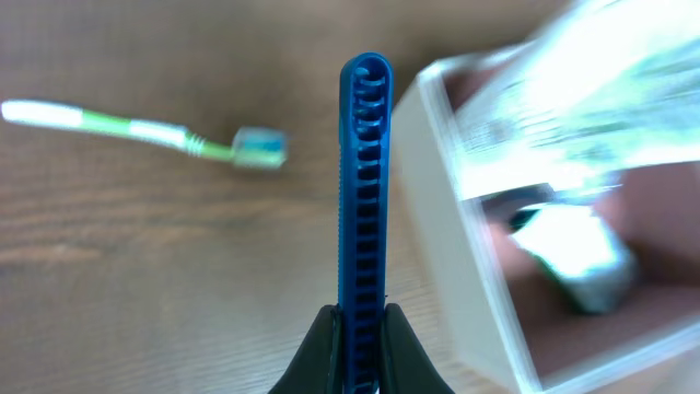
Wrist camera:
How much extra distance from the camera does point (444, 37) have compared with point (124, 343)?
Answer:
about 8.5 centimeters
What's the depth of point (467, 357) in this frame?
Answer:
about 24.8 centimeters
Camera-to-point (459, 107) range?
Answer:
about 20.6 centimeters
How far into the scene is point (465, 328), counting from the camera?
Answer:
about 24.0 centimeters
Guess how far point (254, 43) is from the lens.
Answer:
about 28.2 centimeters
